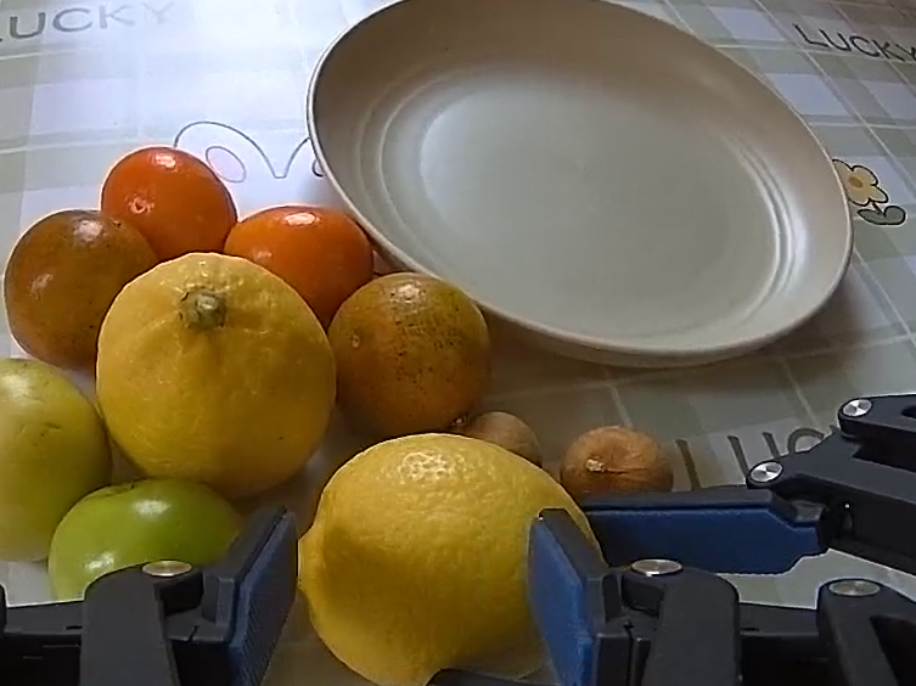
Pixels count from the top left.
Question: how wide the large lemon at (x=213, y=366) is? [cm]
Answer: Around 5.2 centimetres.

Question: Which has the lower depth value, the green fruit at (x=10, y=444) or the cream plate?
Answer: The green fruit.

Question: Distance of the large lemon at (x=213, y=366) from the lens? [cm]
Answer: Around 17.6 centimetres.

